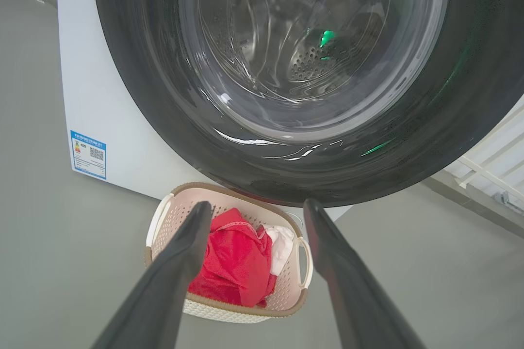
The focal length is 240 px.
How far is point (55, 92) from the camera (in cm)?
66.6
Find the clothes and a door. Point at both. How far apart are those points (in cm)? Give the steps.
Clothes: pixel (232, 261), depth ~ 41.9 cm
Door: pixel (179, 131), depth ~ 38.0 cm
Difference across the image ~ 24.0 cm
Depth difference = 41.9 - 38.0 = 3.9 cm
Distance = sqrt(difference across the image**2 + depth difference**2) = sqrt(24.0**2 + 3.9**2) = 24.3 cm
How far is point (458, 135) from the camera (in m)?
0.283
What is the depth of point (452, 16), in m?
0.262
